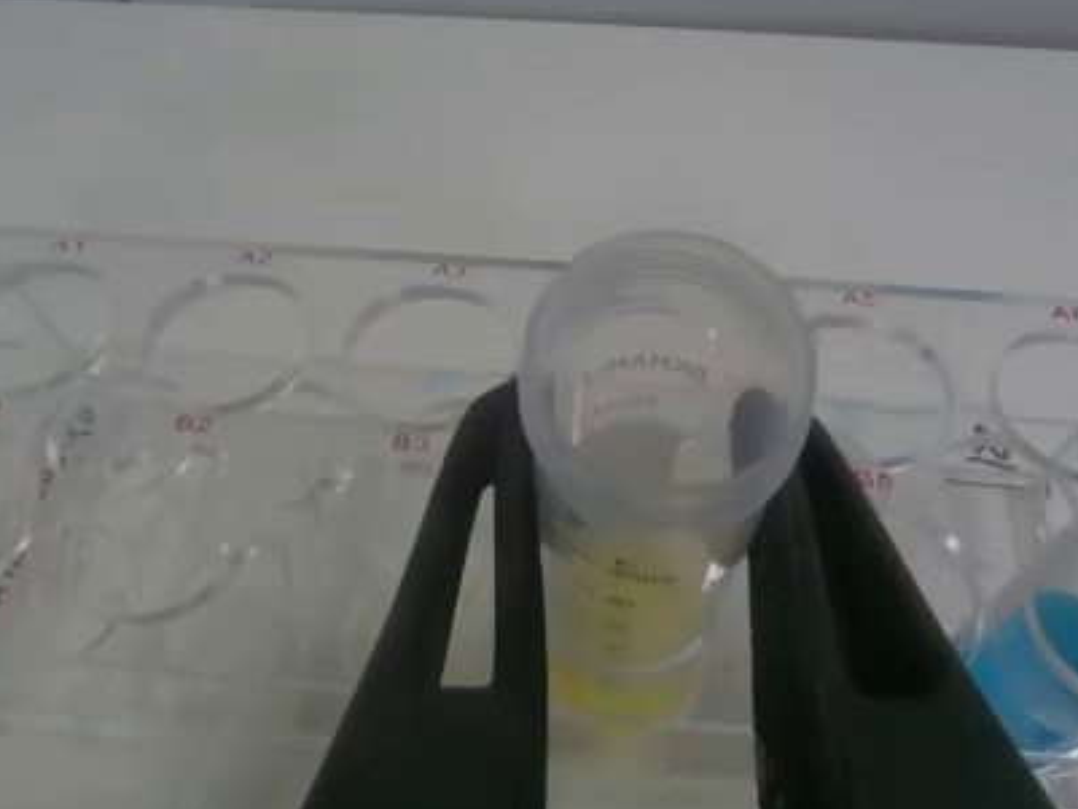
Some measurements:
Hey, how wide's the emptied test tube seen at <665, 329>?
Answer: The width of the emptied test tube seen at <665, 329> is 1.1 inches.
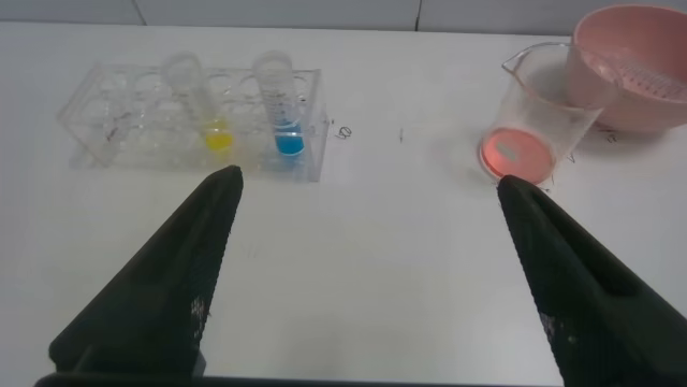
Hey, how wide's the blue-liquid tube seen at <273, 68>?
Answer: The width of the blue-liquid tube seen at <273, 68> is 1.0 inches.
